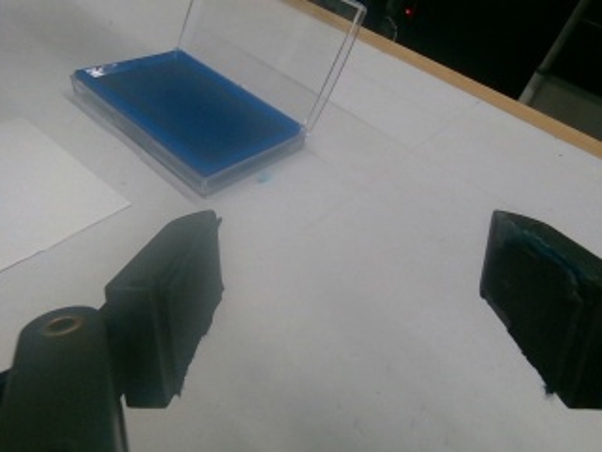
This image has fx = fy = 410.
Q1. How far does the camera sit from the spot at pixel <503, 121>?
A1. 37.5 cm

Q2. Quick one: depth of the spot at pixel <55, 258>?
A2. 18.8 cm

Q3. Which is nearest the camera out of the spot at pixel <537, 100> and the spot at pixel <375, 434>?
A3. the spot at pixel <375, 434>

